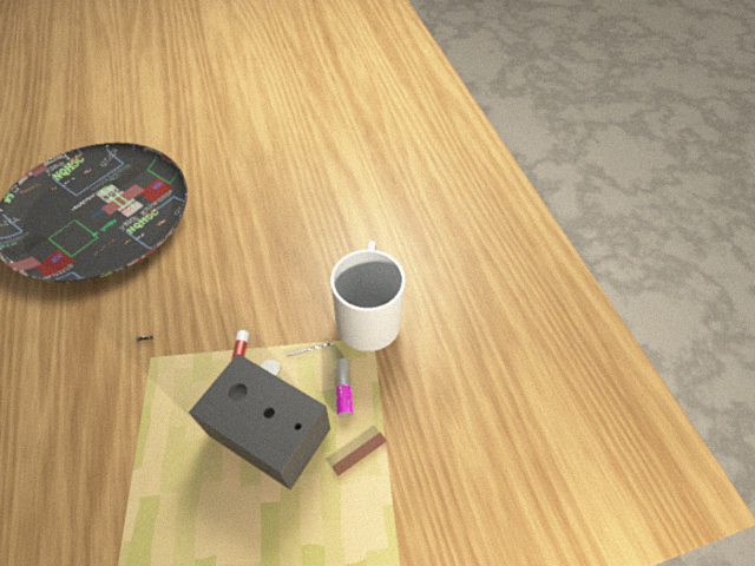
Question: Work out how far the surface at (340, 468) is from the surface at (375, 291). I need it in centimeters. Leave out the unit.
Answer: 22.2

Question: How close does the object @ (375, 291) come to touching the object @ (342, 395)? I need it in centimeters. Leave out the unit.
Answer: 2.2

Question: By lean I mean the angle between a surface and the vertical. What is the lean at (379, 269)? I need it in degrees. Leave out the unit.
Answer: 0

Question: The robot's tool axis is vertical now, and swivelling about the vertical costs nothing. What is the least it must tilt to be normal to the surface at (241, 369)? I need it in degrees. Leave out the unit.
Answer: 0

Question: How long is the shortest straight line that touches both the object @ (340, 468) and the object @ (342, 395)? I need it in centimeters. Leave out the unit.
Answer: 3.3

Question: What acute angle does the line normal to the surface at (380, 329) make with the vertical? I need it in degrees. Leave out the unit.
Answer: 90

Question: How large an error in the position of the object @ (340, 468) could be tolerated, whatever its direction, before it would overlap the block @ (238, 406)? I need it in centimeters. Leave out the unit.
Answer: 2.5

